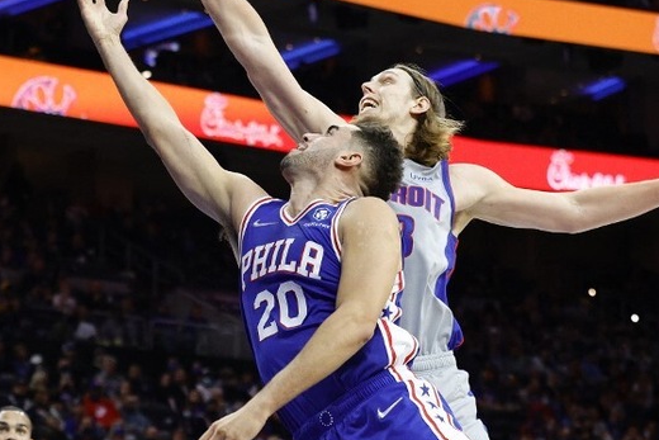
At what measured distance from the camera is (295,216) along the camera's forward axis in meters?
4.31

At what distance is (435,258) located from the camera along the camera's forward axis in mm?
5275

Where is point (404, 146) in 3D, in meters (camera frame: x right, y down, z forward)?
(0.24, -0.24, 5.30)

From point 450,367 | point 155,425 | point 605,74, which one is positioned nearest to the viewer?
point 450,367

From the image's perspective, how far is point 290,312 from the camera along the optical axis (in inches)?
167

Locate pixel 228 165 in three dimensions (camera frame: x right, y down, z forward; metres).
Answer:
(-1.72, -0.93, 27.81)

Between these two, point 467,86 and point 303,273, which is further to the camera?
point 467,86

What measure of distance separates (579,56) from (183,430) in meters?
13.7

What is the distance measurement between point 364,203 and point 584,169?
22.6m

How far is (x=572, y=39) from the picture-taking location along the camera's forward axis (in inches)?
1056

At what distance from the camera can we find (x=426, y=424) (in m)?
4.11

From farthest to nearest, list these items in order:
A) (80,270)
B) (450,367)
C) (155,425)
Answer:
(80,270) → (155,425) → (450,367)

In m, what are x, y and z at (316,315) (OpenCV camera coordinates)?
(-0.03, 0.24, 4.20)

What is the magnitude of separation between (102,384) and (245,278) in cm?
1443

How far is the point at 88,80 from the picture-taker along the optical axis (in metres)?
22.8

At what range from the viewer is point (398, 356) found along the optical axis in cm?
424

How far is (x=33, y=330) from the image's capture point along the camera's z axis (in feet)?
65.7

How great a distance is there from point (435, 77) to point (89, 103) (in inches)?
321

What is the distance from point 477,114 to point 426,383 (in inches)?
894

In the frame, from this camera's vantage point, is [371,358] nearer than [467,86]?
Yes

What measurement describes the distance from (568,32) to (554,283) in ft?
19.9

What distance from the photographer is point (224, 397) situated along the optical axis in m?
19.7
